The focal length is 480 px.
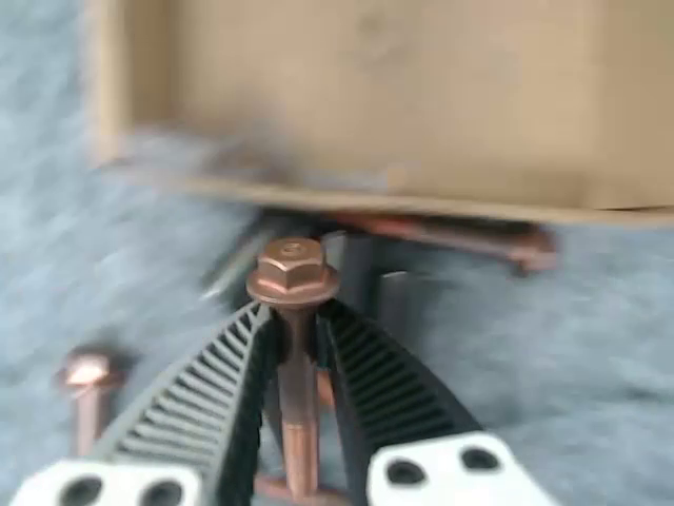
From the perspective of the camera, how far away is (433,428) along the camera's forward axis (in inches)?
3.29

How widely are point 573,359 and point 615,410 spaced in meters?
0.026

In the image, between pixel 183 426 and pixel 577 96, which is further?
pixel 577 96

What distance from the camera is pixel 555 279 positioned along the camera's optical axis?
0.529 ft

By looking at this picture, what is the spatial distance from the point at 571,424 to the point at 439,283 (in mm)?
71

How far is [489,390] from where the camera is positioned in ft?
0.543

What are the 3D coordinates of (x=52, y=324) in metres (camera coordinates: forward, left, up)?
(0.168, 0.097, -0.026)

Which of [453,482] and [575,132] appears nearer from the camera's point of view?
[453,482]

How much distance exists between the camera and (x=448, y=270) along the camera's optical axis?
0.522ft

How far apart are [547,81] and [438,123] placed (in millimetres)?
39

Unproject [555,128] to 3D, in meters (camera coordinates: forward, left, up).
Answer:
(0.168, -0.079, 0.043)

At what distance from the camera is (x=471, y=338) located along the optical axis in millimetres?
162

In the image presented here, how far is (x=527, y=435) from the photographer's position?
0.169m

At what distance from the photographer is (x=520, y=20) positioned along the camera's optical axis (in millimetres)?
163

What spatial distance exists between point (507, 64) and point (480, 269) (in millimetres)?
71

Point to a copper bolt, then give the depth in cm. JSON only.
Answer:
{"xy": [298, 406], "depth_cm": 13.0}

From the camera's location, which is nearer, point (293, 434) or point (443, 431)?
point (443, 431)

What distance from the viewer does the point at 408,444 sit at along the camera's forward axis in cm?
8.1
